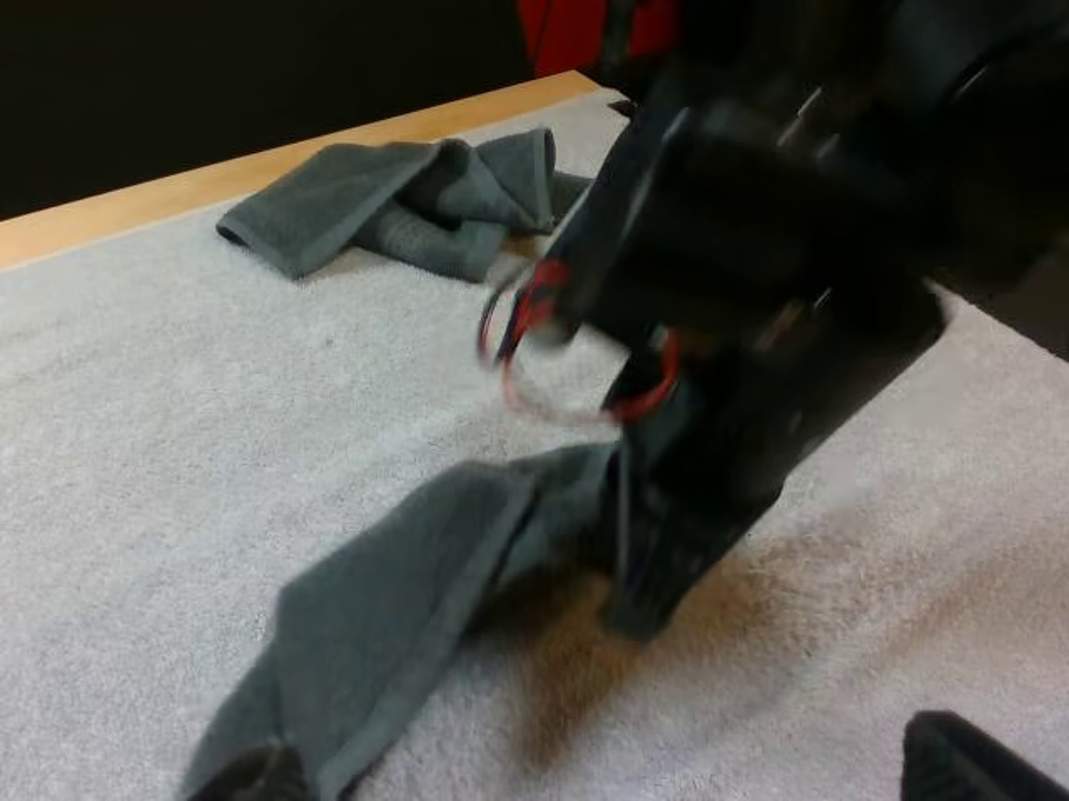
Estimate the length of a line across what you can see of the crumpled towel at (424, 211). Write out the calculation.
Real size ~ 21.1 cm
Edges: (216, 229), (552, 201)
Size in pixels = sqrt((552 - 216)**2 + (229 - 201)**2) = 337 px
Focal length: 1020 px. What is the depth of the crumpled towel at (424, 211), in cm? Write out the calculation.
Distance from the camera = focal length * real size / size in pixels = 1020 * 21.1 / 337 = 63.9 cm
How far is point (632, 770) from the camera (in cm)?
41.9
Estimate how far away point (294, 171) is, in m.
0.654
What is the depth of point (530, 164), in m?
0.673
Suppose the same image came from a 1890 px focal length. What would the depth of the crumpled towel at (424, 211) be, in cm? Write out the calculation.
Distance from the camera = focal length * real size / size in pixels = 1890 * 21.1 / 337 = 118.3 cm
